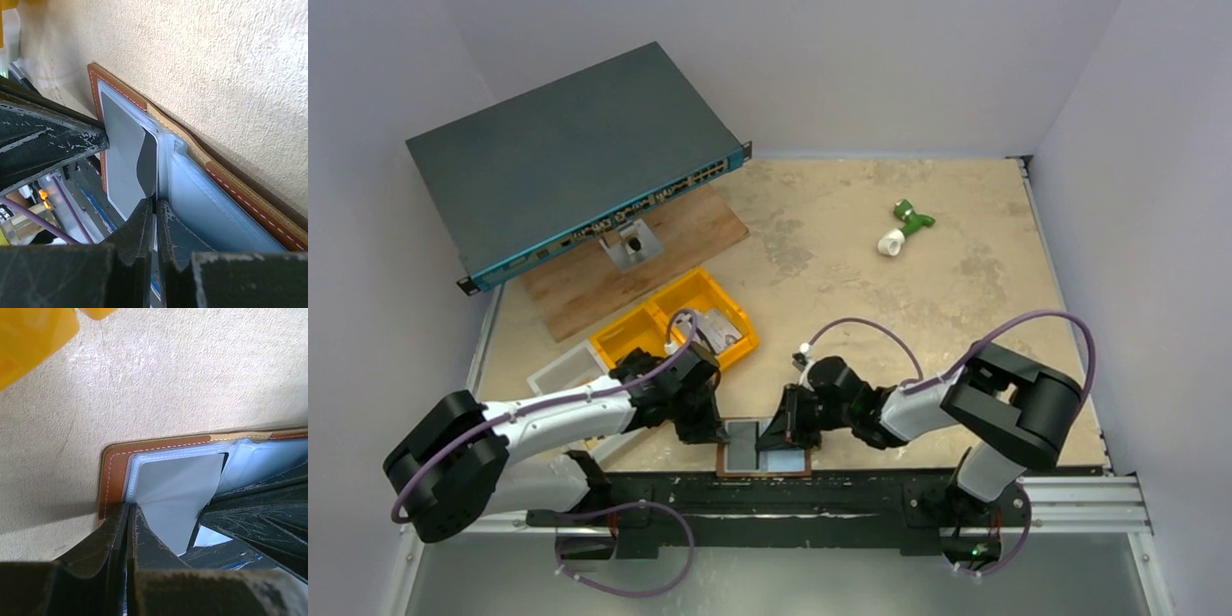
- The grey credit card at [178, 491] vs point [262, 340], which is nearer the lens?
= point [262, 340]
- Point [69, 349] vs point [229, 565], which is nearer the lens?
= point [69, 349]
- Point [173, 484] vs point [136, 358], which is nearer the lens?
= point [136, 358]
